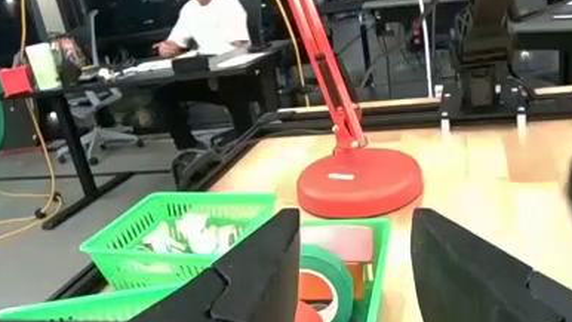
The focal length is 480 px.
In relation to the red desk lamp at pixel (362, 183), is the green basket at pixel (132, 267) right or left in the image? left
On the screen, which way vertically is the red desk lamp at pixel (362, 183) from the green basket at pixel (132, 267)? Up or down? up
